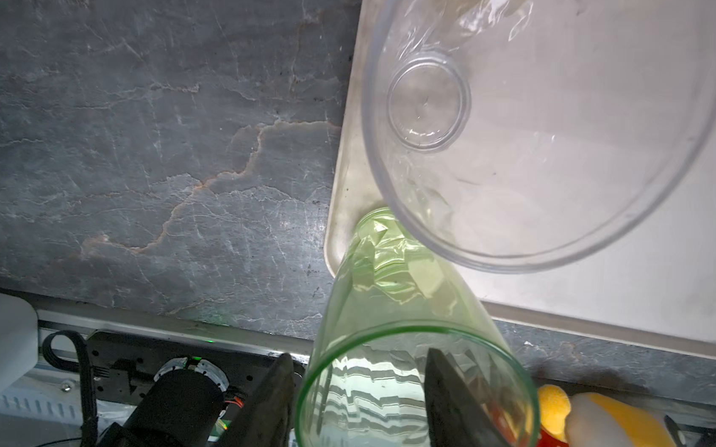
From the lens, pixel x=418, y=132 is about 8 in away.
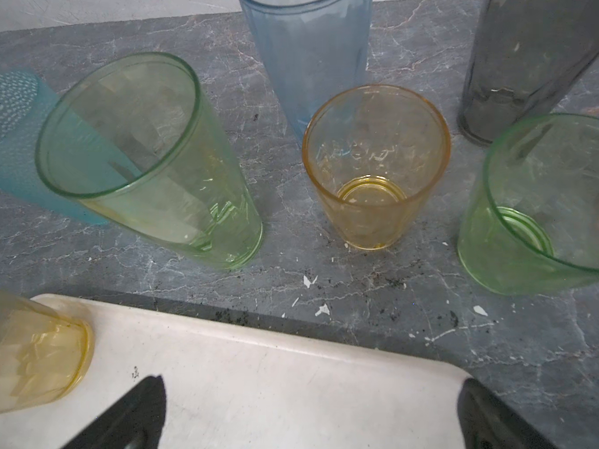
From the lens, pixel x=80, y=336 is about 10 in away.
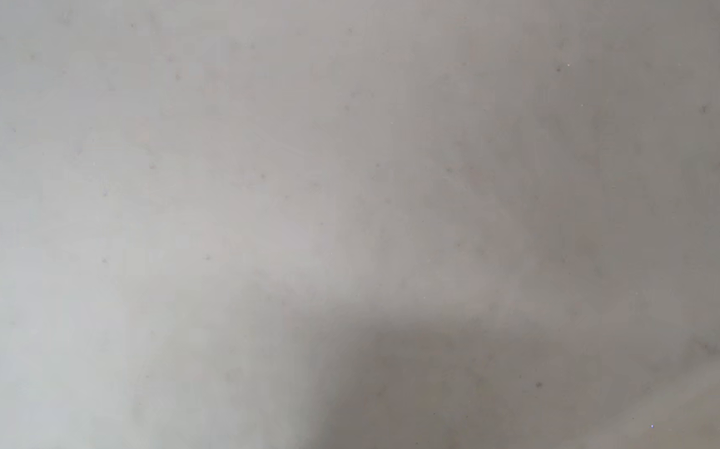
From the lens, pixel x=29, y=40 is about 4 in away.
